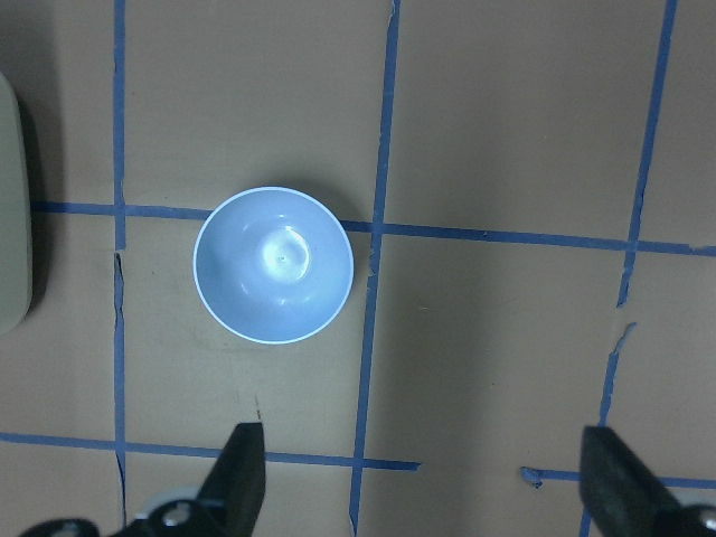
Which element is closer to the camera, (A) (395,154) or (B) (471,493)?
(A) (395,154)

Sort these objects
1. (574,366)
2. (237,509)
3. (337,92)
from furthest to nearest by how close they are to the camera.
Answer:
(574,366) > (337,92) > (237,509)

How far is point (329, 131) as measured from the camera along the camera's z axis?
0.47 m

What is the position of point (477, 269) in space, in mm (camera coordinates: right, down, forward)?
(109, -2, 488)

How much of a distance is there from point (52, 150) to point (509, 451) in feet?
1.71

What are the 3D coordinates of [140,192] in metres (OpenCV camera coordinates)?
(-0.204, -0.072, 0.479)

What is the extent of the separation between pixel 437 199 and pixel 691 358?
0.29 m

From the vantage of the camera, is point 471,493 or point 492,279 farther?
point 471,493

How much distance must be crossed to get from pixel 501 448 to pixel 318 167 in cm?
33.0

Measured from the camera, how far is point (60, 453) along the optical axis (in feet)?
1.72

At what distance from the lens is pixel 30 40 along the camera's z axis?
17.94 inches

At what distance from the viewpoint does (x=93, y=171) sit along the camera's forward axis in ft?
1.56

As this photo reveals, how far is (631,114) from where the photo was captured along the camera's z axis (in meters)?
0.46

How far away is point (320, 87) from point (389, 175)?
0.324 ft

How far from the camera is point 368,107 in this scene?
0.46 metres

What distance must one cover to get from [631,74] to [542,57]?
0.08 meters

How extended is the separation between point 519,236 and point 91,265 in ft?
1.32

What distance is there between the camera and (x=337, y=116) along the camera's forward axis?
1.529 ft

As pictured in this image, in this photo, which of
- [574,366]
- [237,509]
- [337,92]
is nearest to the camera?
[237,509]

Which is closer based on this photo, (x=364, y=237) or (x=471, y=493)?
(x=364, y=237)

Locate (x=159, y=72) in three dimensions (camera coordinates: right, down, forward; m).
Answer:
(-0.179, -0.176, 0.460)

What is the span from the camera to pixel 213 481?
116mm

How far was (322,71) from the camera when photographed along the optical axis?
1.506 ft
